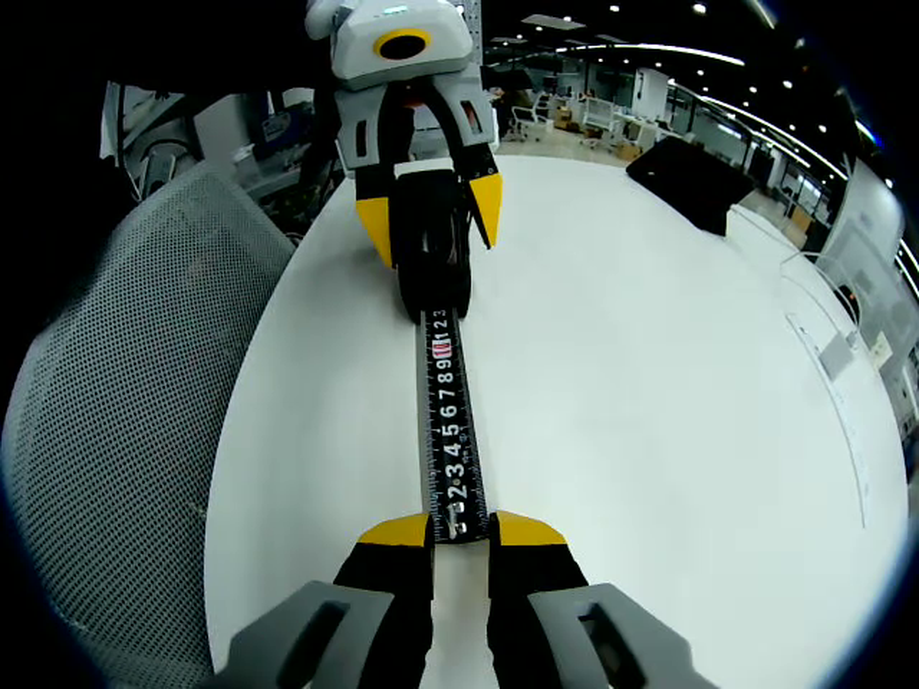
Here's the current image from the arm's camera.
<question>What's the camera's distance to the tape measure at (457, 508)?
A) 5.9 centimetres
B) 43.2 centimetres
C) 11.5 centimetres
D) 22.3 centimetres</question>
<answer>C</answer>
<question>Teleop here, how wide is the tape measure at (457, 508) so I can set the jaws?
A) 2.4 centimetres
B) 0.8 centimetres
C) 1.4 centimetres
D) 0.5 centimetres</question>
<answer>A</answer>
